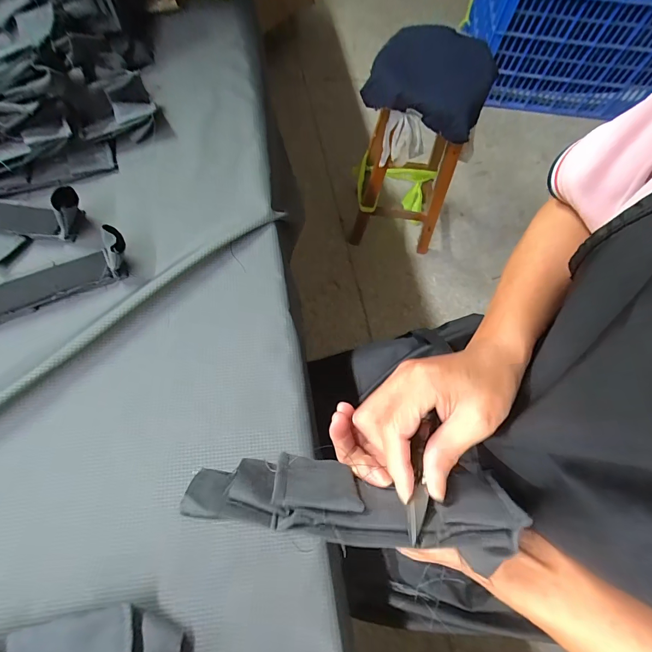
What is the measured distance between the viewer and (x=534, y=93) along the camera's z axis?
5.007 ft

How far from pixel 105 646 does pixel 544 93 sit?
81.67 inches

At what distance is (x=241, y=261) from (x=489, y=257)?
49.39 inches

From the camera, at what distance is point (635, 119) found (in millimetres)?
243

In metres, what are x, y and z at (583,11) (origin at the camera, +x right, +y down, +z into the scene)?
(0.891, -1.089, 1.225)

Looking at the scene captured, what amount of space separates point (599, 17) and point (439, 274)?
1050mm

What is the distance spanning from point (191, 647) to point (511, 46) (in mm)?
1821

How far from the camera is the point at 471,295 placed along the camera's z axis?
1.336m

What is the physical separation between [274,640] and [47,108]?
0.628 m

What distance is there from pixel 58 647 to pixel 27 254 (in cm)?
39.0

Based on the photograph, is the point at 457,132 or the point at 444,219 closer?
the point at 457,132

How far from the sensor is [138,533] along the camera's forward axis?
0.300 meters

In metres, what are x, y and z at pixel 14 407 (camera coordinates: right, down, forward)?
(-0.289, 0.075, 0.329)

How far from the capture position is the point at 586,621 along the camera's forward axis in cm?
20.5

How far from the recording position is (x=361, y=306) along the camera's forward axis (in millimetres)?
1304

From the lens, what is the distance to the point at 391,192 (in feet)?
4.405

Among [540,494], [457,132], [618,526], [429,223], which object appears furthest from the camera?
[429,223]

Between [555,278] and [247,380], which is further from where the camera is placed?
[247,380]

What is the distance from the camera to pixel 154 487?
1.037ft

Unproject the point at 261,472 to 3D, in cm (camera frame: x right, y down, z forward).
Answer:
(-4.1, 9.2, 22.3)

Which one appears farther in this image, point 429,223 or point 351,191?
point 351,191

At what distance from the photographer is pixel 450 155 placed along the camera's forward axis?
0.948 m

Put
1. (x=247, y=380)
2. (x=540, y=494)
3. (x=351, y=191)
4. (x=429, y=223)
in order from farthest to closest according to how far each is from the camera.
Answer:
(x=351, y=191) → (x=429, y=223) → (x=247, y=380) → (x=540, y=494)
